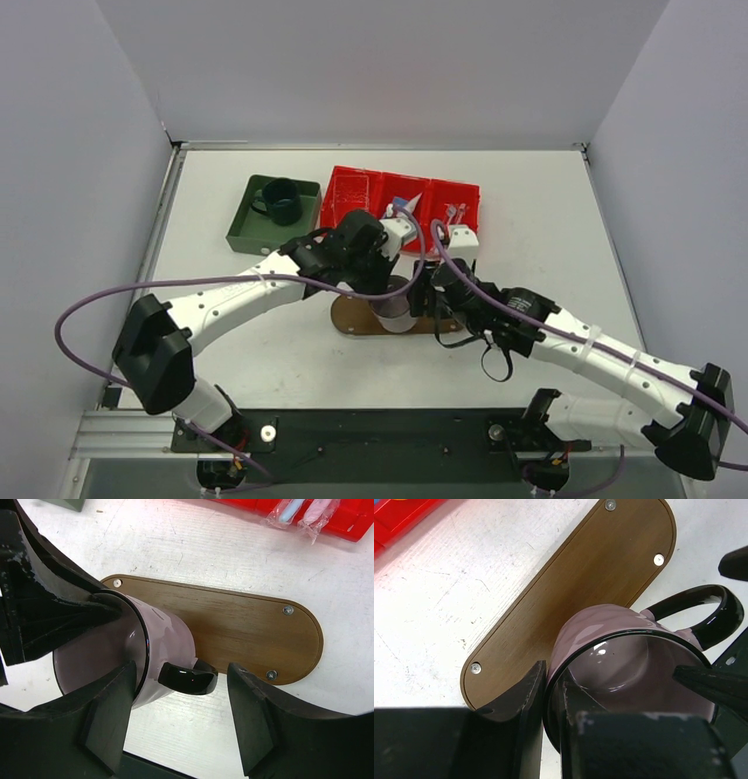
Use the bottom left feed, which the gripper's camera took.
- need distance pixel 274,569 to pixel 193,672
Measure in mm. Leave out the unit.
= 217
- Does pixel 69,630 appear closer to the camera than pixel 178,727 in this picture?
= Yes
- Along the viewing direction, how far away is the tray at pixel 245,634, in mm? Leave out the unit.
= 273
